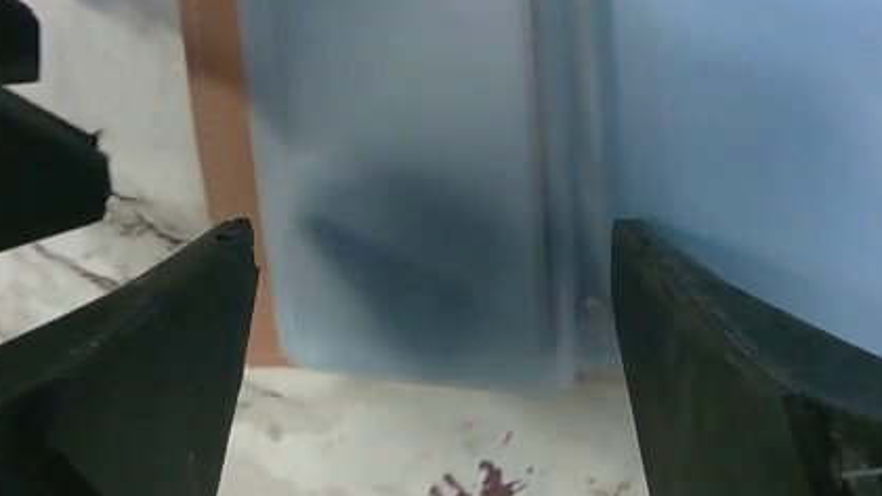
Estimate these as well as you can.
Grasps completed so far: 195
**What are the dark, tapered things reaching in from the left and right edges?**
Gripper fingers

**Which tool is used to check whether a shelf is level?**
A spirit level

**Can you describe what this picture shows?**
A close-up view between dark gripper fingers shows a cloudy bluish plastic-looking item over a brown flat piece, on a pale surface with dark veins and reddish marks.

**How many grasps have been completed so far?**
195 grasps

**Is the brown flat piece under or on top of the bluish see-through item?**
Under

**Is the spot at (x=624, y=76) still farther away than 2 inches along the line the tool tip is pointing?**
no

